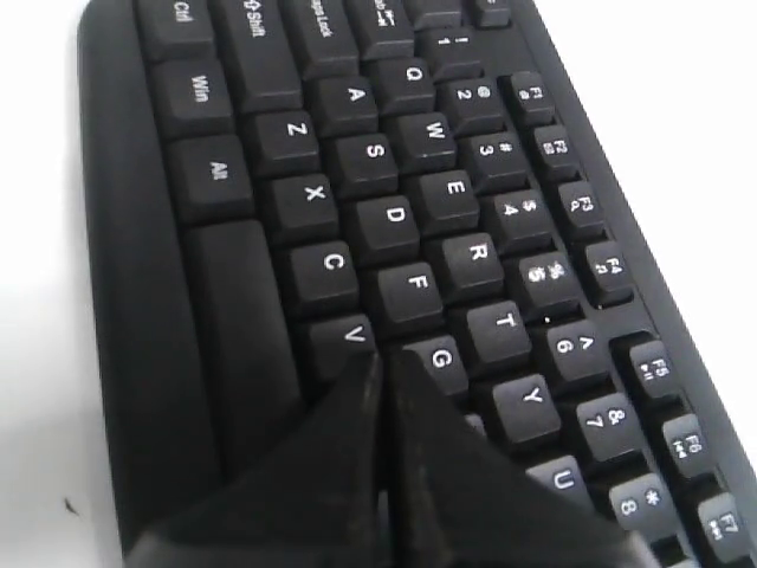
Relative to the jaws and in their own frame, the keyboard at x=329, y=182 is 13 millimetres to the left, 40 millimetres up and 46 millimetres forward.
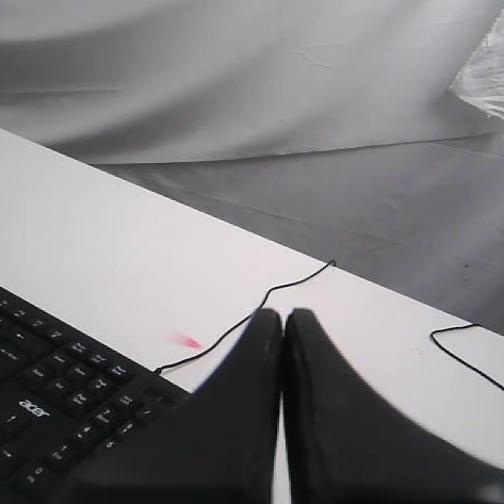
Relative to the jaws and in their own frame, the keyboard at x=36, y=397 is 157 millimetres to the left, 154 millimetres down and 189 millimetres forward.
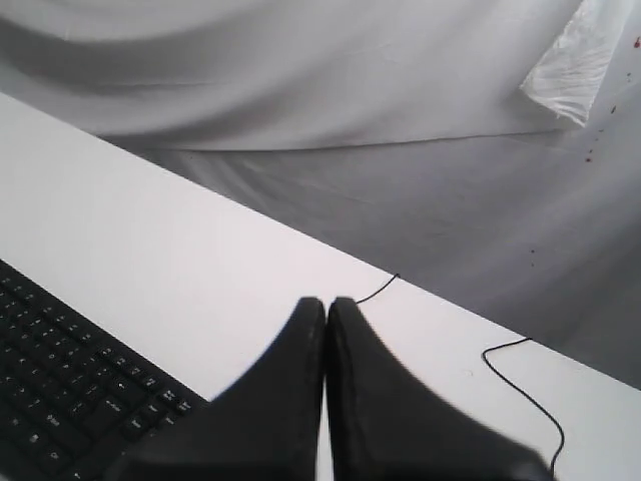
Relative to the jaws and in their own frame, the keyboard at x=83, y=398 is 203 millimetres to the left, 222 millimetres down and 253 millimetres forward.
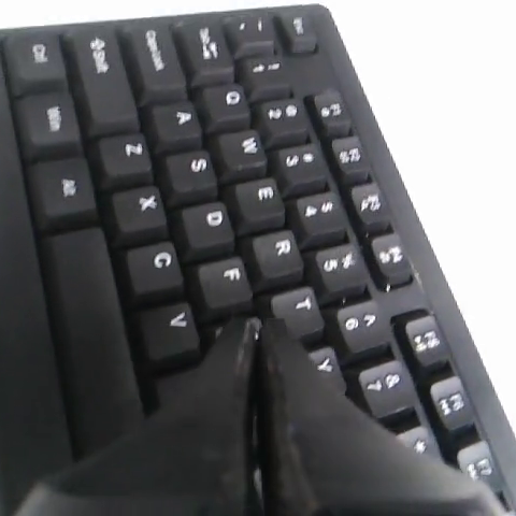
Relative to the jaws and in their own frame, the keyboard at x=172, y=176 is 25 millimetres to the left, 33 millimetres up and 63 millimetres forward.
